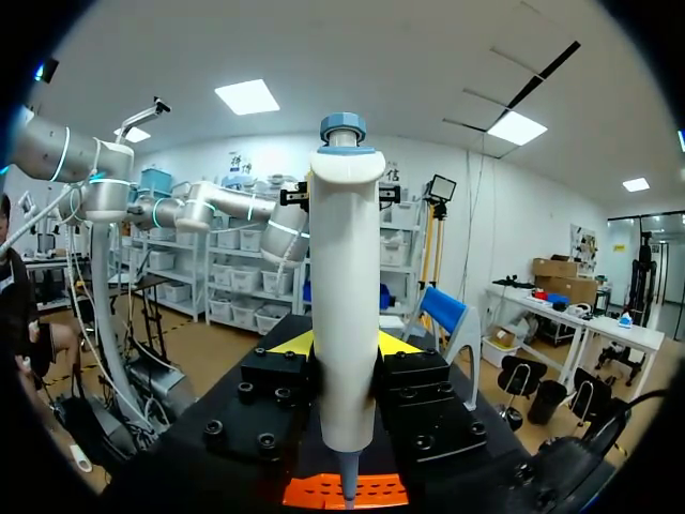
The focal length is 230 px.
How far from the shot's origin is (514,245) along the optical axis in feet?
8.651

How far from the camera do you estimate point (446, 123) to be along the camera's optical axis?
2.152 metres

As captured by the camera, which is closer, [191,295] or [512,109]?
[512,109]

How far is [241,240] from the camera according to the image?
2.323 m

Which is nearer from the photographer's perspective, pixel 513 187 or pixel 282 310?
pixel 282 310

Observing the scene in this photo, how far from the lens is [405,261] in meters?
2.582

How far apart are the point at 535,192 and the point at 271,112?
404.1 cm

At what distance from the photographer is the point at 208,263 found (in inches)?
90.18

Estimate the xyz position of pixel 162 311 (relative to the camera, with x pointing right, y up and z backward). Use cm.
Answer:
(-256.1, -83.9, -226.1)

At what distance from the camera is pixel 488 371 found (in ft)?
5.646

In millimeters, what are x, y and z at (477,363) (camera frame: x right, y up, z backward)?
(282, -244, -384)

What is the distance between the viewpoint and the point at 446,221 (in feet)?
8.752

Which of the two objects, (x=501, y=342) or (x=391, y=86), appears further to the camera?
(x=501, y=342)

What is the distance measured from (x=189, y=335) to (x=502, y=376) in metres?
2.852

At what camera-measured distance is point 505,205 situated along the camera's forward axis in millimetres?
2640

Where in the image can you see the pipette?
(345, 301)

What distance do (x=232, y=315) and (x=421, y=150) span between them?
3.120m

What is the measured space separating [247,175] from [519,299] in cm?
359.8
